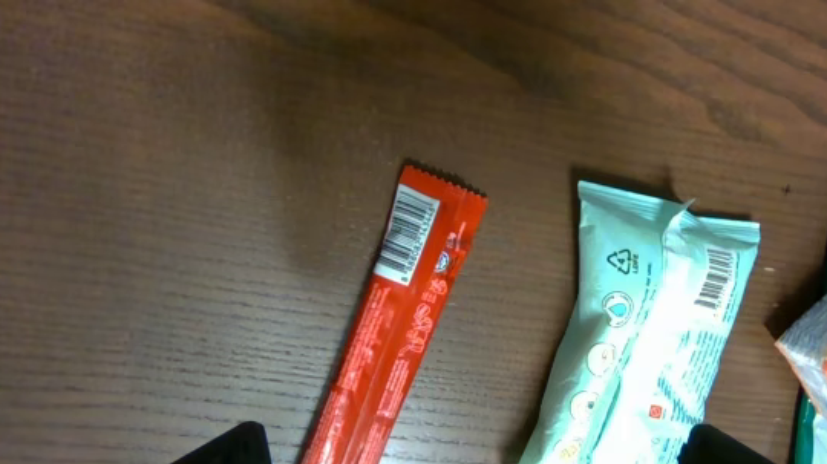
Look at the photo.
<question>If the red stick pack at (438,209) slid into the pale green pack at (666,259), which way would the pale green pack at (666,259) get knocked from the camera's view, left or right?</question>
<answer>right</answer>
<question>If this photo were rotated 180 degrees, which side of the red stick pack at (438,209) would the pale green pack at (666,259) be on: left or right?</question>
<answer>left</answer>
